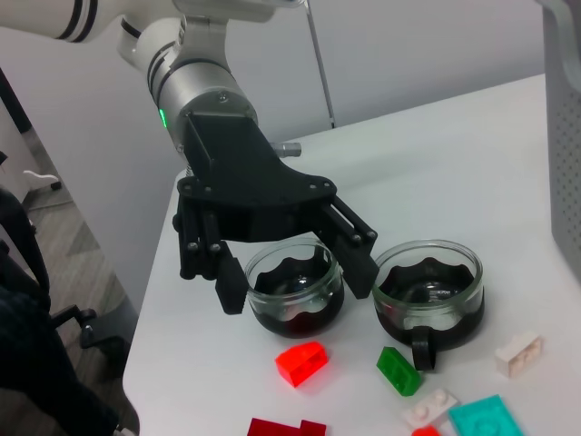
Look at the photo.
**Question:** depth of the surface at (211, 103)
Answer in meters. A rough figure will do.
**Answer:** 0.35 meters

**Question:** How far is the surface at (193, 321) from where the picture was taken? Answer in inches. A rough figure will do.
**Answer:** 19 inches

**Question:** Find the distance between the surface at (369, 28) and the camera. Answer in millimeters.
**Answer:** 703 millimeters

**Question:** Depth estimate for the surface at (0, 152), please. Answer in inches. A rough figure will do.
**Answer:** 100 inches

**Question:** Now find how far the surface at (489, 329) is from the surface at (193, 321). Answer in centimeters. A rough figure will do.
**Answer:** 24 centimeters

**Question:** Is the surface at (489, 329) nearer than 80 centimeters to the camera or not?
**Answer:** yep

